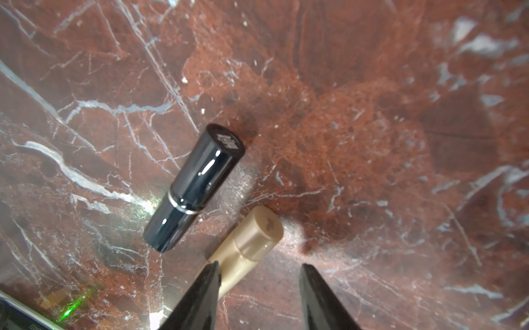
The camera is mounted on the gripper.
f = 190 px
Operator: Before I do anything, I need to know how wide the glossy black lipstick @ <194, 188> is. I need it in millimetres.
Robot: 18 millimetres wide.
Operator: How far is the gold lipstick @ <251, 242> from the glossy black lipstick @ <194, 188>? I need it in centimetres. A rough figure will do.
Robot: Around 4 centimetres.
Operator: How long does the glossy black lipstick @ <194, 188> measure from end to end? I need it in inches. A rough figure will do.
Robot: Best guess, 3 inches.
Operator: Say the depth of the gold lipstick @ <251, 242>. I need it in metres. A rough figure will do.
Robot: Somewhere near 0.09 metres.
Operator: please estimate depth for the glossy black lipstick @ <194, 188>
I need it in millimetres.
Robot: Roughly 83 millimetres.
